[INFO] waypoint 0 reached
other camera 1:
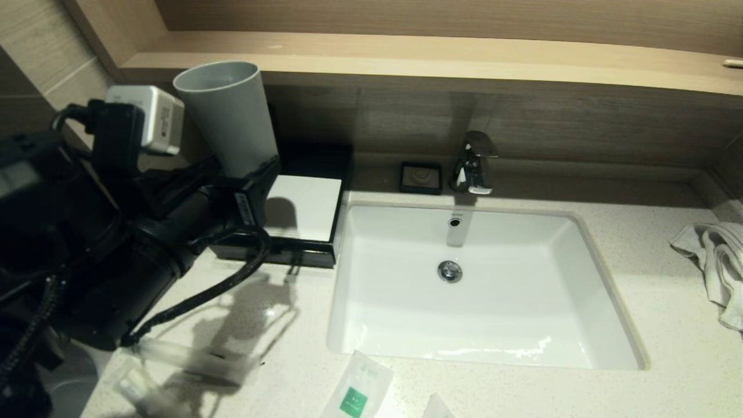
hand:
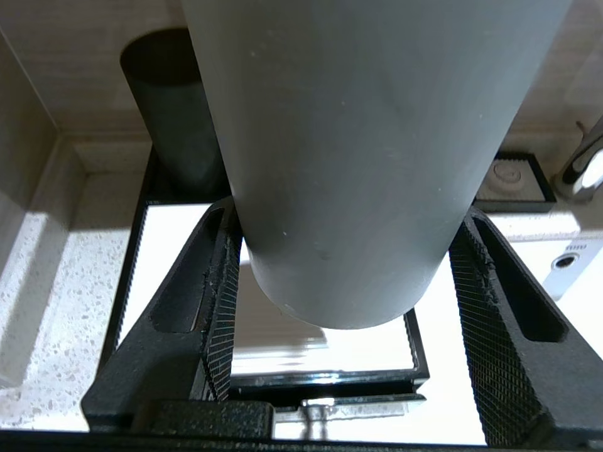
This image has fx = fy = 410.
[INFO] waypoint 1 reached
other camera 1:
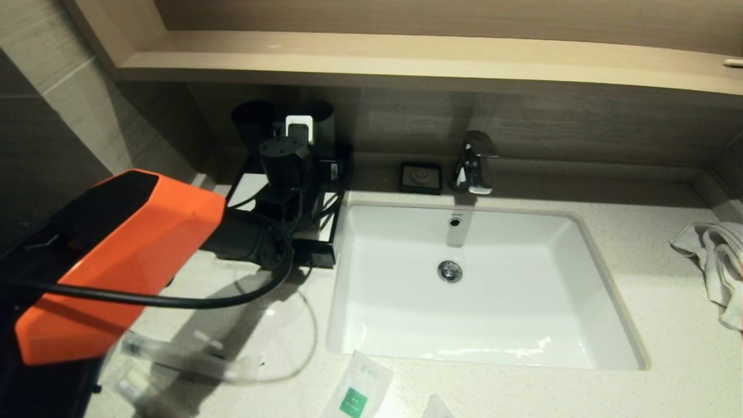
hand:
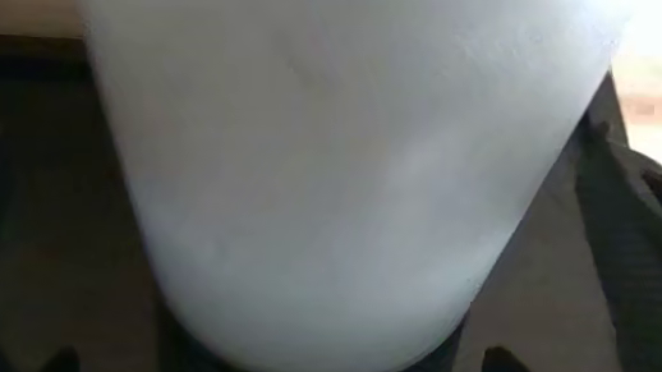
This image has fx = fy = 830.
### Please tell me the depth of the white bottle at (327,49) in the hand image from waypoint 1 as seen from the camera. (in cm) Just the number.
7.0

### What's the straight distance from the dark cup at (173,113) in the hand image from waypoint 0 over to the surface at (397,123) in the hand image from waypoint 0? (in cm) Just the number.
26.0

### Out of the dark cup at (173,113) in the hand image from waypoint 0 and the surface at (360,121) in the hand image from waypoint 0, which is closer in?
surface at (360,121) in the hand image from waypoint 0

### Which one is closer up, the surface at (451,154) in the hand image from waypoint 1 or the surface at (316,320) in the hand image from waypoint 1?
surface at (451,154) in the hand image from waypoint 1

